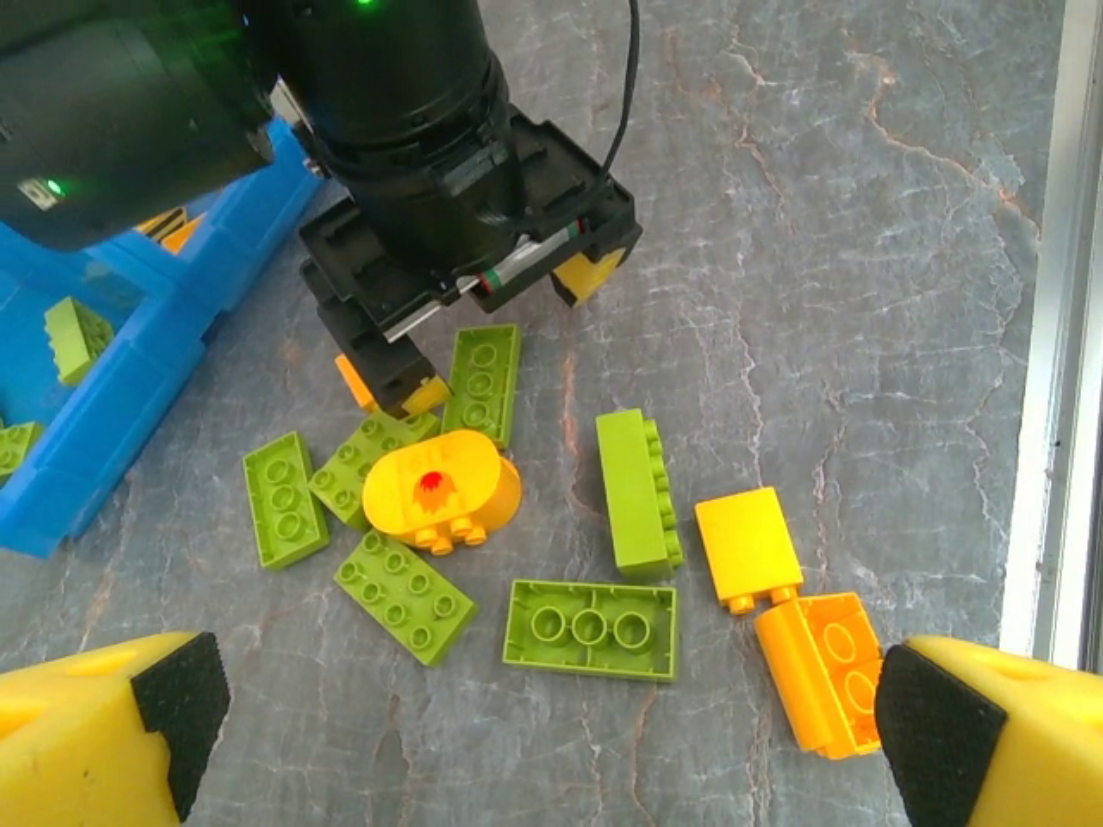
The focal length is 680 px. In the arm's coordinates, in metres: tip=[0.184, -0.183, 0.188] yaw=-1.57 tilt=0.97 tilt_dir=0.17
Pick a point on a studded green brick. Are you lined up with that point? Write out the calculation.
Studded green brick: pixel (288, 521)
Where the gripper would land if it went straight down: (678, 738)
Offset right in the image ~ -0.179 m
Offset up in the image ~ 0.100 m
Image right, in the arm's axes = (cos(yaw), sin(yaw)) = (cos(-1.57), sin(-1.57)) = (0.001, -1.000)
Image up, in the arm's axes = (-sin(yaw), cos(yaw)) = (1.000, 0.001)
Move = offset right * image right + offset up * image up = -0.179 * (0.001, -1.000) + 0.100 * (1.000, 0.001) = (0.100, 0.179) m
Goal = tip + move = (0.184, -0.183) + (0.100, 0.179) = (0.284, -0.004) m
Distance to move = sqrt(0.100**2 + 0.179**2) = 0.205 m
Lined up (within 0.02 m)? 0.205 >= 0.02, so no
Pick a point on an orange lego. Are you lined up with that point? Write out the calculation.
Orange lego: pixel (445, 490)
Where the gripper would land if it went straight down: (678, 738)
Offset right in the image ~ -0.083 m
Offset up in the image ~ 0.094 m
Image right, in the arm's axes = (cos(yaw), sin(yaw)) = (cos(-1.57), sin(-1.57)) = (0.001, -1.000)
Image up, in the arm's axes = (-sin(yaw), cos(yaw)) = (1.000, 0.001)
Move = offset right * image right + offset up * image up = -0.083 * (0.001, -1.000) + 0.094 * (1.000, 0.001) = (0.094, 0.083) m
Goal = tip + move = (0.184, -0.183) + (0.094, 0.083) = (0.278, -0.100) m
Distance to move = sqrt(0.094**2 + 0.083**2) = 0.125 m
Lined up (within 0.02 m)? 0.125 >= 0.02, so no
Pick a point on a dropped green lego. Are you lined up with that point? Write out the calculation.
Dropped green lego: pixel (397, 586)
Where the gripper would land if it went straight down: (678, 738)
Offset right in the image ~ -0.114 m
Offset up in the image ~ 0.062 m
Image right, in the arm's axes = (cos(yaw), sin(yaw)) = (cos(-1.57), sin(-1.57)) = (0.001, -1.000)
Image up, in the arm's axes = (-sin(yaw), cos(yaw)) = (1.000, 0.001)
Move = offset right * image right + offset up * image up = -0.114 * (0.001, -1.000) + 0.062 * (1.000, 0.001) = (0.062, 0.114) m
Goal = tip + move = (0.184, -0.183) + (0.062, 0.114) = (0.246, -0.069) m
Distance to move = sqrt(0.062**2 + 0.114**2) = 0.130 m
Lined up (within 0.02 m)? 0.130 >= 0.02, so no
